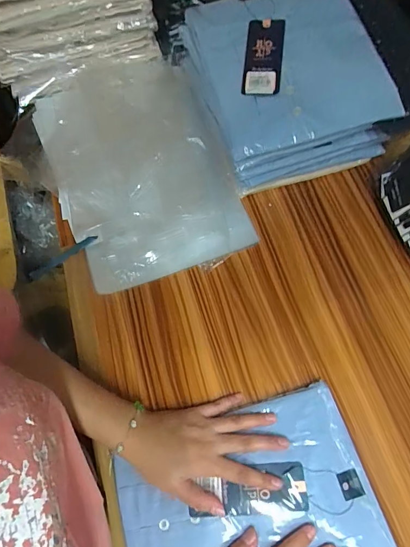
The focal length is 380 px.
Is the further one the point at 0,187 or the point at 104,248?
the point at 0,187

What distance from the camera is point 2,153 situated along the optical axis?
598mm

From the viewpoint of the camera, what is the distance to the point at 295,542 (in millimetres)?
365

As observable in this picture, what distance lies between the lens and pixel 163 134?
51.9 centimetres

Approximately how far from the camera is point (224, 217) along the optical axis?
51.0 cm

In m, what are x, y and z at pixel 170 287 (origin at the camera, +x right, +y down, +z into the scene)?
(-0.046, 0.019, 0.503)

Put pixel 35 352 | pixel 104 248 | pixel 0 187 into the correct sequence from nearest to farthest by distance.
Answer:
pixel 35 352
pixel 104 248
pixel 0 187

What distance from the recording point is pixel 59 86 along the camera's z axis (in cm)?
60.9

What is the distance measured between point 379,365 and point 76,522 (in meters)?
0.40

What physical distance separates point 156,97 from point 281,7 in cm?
20.2

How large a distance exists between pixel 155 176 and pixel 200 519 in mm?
391

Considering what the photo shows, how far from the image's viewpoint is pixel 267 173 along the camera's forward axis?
20.06 inches

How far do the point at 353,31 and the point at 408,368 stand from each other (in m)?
0.43

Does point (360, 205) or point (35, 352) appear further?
point (360, 205)

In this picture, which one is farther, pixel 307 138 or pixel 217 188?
pixel 217 188

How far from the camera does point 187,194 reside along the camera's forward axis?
1.604ft

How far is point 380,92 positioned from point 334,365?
0.34 m

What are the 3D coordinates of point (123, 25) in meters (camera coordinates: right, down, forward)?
(-0.126, -0.385, 0.582)

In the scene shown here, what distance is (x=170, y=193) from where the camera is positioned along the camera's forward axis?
0.48 meters

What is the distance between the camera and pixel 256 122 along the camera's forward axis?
18.28 inches

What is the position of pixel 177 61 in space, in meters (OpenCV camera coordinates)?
(-0.046, -0.352, 0.627)

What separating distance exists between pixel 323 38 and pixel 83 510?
576mm

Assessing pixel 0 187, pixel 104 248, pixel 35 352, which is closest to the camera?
pixel 35 352
